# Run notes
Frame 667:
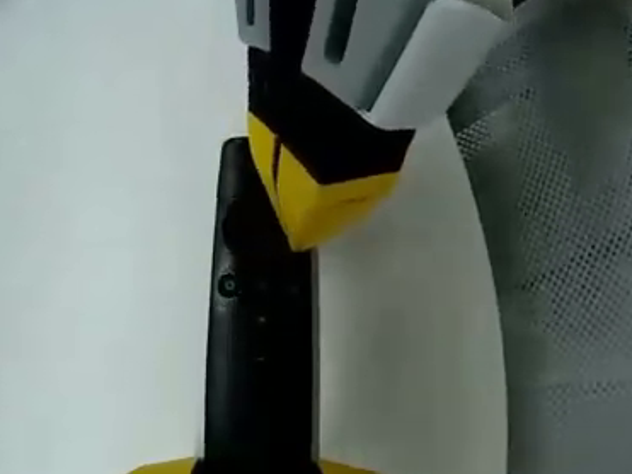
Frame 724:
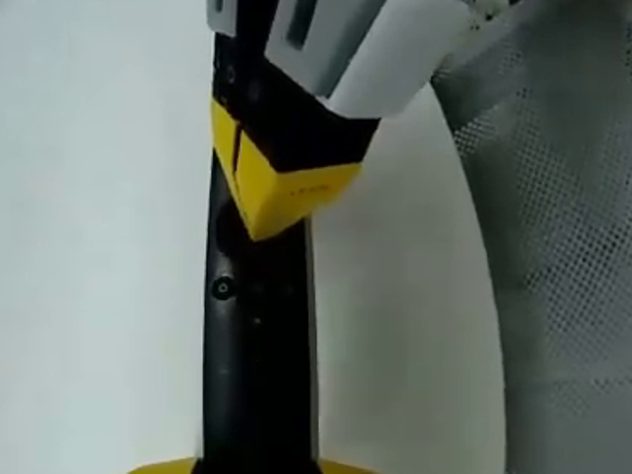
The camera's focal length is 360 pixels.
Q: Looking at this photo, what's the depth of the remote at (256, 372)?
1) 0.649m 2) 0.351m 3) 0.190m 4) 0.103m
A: 4
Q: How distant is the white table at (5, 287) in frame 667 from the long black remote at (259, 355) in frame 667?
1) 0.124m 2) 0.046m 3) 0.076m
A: 1
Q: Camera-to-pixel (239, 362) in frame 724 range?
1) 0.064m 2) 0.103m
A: 2
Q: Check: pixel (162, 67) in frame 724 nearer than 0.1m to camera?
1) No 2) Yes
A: 1
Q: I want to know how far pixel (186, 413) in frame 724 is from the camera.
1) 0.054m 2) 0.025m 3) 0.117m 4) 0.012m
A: 3
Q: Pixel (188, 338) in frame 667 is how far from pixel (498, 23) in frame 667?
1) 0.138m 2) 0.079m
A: 1
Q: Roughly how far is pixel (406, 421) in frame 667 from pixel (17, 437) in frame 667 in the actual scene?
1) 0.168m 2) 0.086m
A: 1
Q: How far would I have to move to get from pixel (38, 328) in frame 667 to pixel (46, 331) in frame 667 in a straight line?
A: 0.005m
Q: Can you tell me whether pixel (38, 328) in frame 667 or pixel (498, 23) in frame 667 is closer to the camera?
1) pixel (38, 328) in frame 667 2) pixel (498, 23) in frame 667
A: 2
